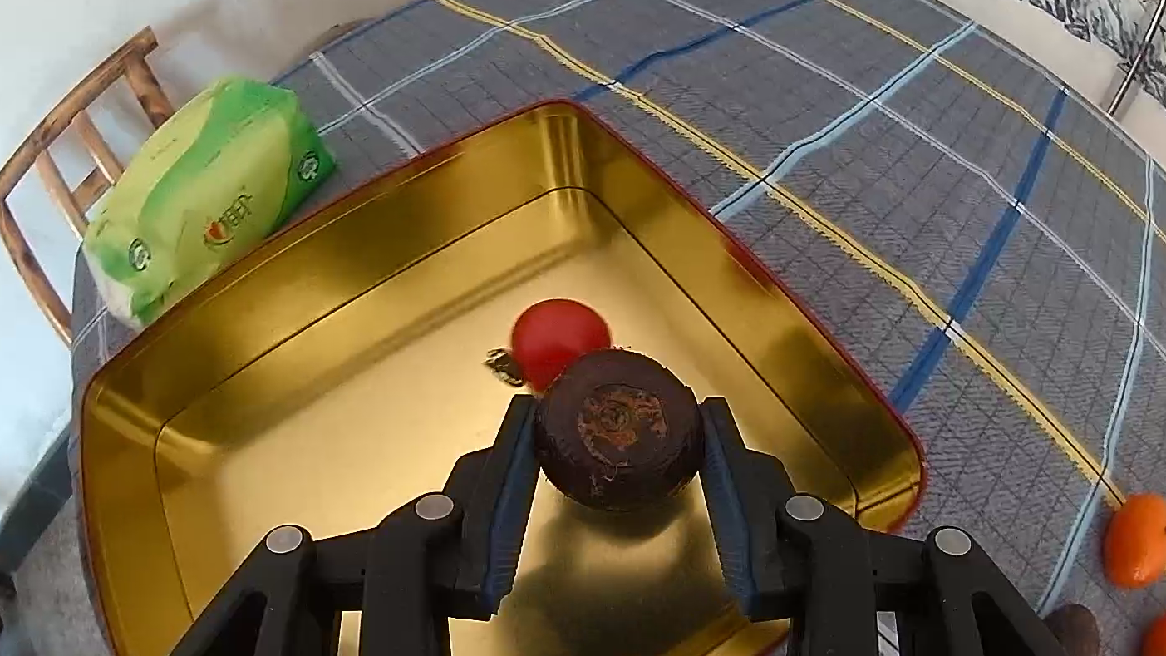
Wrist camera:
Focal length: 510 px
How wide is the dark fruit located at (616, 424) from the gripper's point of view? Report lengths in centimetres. around 3.7 cm
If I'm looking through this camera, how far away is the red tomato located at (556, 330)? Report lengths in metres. around 0.156 m
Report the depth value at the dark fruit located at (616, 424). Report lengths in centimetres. around 10.5 cm
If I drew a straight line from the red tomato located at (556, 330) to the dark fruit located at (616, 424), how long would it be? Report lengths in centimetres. around 5.5 cm
